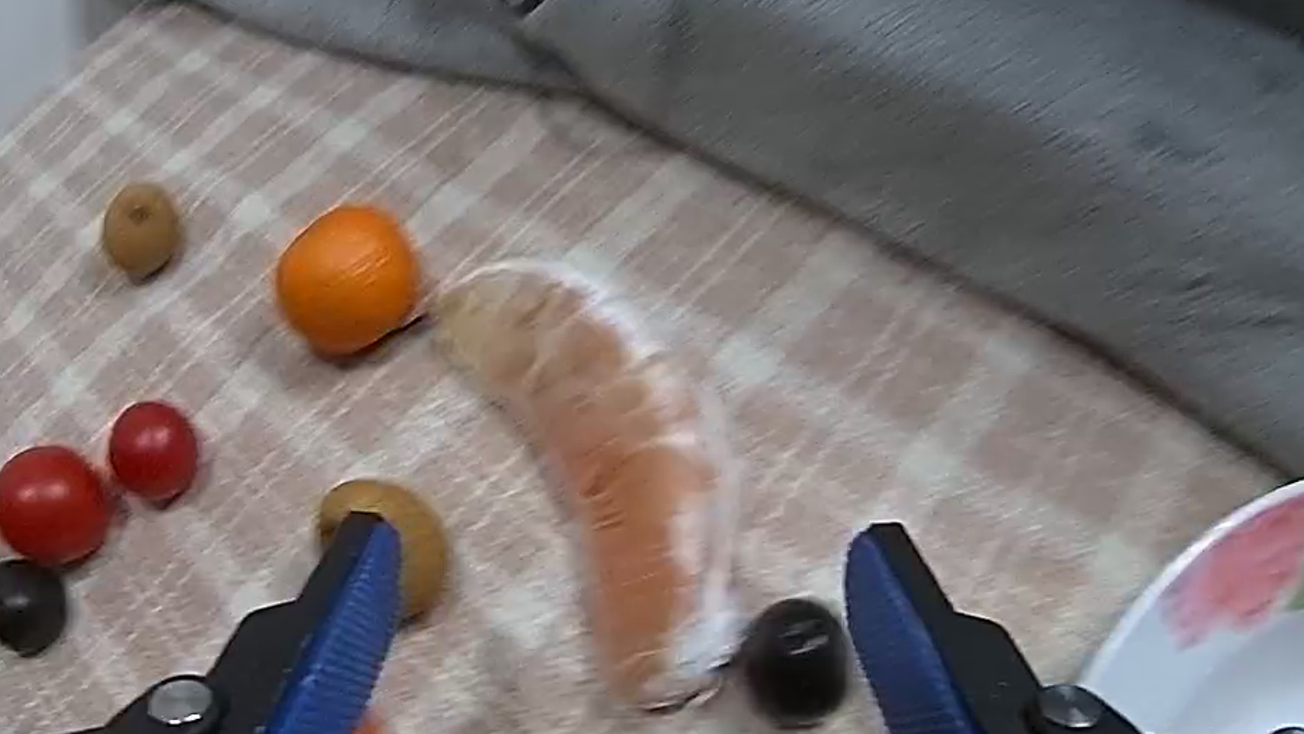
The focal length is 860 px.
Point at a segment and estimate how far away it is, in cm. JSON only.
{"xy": [623, 468], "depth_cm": 16.9}
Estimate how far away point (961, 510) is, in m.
0.17
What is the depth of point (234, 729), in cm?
7.1
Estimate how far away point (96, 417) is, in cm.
21.2
